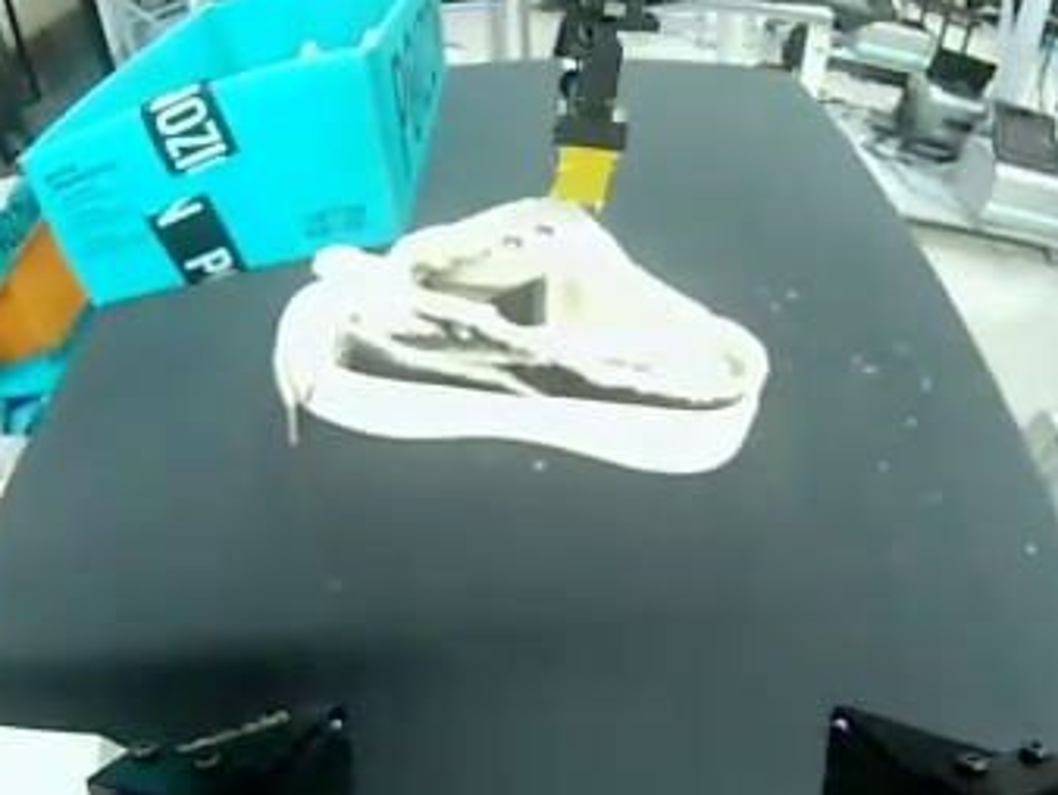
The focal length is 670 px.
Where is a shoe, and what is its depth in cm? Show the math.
Location: (555, 323)
Opposite edges: (512, 441), (537, 201)
Size in the image = √((537 − 512)² + (441 − 201)²) = 241 px
Physical size ≈ 12.3 cm
Distance from the camera = focal length × physical size ÷ size in the image = 670 × 12.3 ÷ 241 = 34.2 cm
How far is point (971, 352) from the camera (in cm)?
39.9
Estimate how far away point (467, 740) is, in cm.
25.9
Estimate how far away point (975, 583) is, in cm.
30.0
